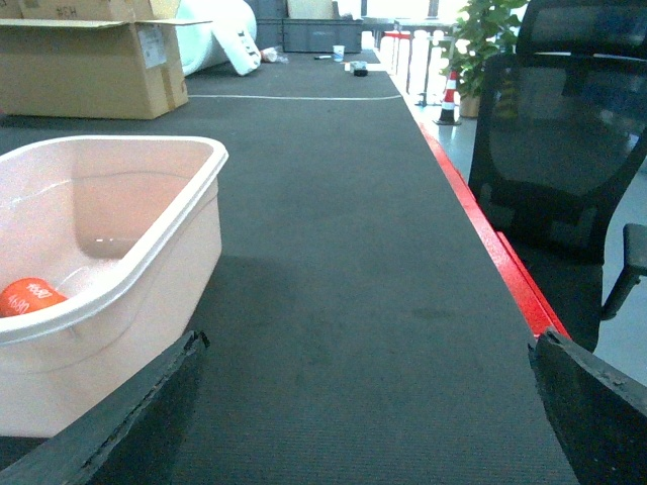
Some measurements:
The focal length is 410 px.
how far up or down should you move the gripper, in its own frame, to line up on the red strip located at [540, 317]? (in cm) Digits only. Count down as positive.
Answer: 21.0
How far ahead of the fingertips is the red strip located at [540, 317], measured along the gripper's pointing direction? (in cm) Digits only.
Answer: 26.8
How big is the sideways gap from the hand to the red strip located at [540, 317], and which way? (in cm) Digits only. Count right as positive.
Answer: 21.3
